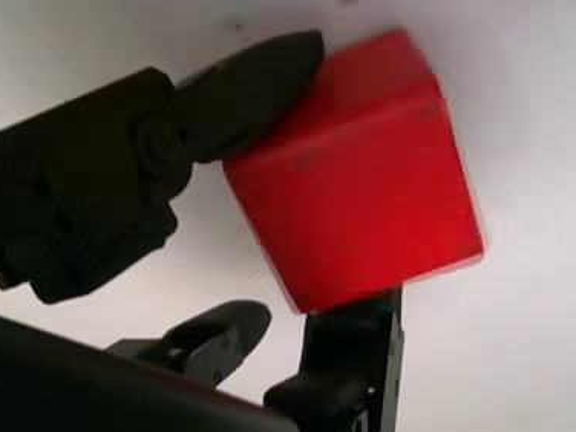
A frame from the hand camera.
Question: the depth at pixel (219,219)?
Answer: The camera is 242 millimeters from pixel (219,219).

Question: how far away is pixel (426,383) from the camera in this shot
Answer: Looks like 384 millimeters.

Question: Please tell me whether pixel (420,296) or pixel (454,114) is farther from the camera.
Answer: That would be pixel (420,296).

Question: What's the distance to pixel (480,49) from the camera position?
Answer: About 173 millimeters from the camera.

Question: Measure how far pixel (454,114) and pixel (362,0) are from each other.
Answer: Looks like 50 millimeters.

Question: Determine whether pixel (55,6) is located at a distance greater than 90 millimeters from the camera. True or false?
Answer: true

